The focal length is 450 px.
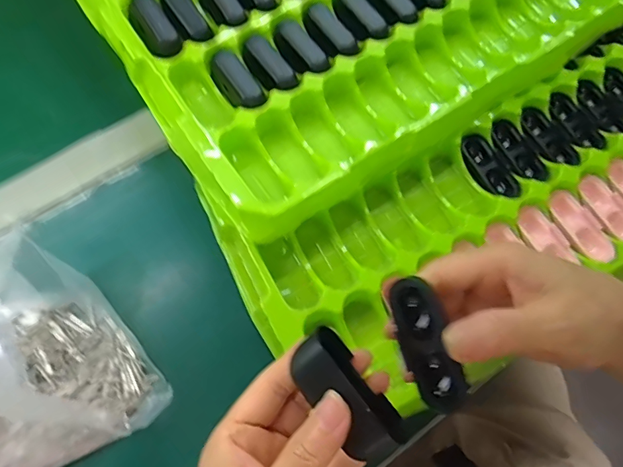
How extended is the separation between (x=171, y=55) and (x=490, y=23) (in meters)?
0.283

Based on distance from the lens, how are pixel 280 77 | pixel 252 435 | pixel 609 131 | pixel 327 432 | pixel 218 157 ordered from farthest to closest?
pixel 609 131 → pixel 280 77 → pixel 218 157 → pixel 252 435 → pixel 327 432

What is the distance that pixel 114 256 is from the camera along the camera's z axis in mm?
351

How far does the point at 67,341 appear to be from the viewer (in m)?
0.323

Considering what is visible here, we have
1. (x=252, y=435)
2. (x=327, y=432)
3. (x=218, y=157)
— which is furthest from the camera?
(x=218, y=157)

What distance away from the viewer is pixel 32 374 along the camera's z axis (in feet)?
1.015

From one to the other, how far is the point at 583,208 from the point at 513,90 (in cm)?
11.2

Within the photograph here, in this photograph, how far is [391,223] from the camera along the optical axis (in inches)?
14.51

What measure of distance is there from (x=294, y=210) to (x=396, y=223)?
95 mm

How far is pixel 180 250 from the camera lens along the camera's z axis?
35.2 centimetres

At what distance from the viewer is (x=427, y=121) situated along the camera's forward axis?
342 millimetres

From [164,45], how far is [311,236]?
7.30 inches

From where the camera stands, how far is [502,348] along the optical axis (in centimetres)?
20.7

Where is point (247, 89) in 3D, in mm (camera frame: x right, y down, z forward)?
(-49, -110, 347)

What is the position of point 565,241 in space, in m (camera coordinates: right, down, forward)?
(0.196, 0.006, 0.351)

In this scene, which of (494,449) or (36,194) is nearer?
(36,194)

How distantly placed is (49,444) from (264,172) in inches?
9.07

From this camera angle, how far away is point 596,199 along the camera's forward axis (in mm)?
364

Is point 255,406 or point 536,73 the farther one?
point 536,73

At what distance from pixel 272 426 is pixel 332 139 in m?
0.215

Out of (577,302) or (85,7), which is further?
(85,7)

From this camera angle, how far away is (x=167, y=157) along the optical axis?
375mm

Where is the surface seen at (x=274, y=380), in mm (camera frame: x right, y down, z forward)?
(-19, 75, 232)
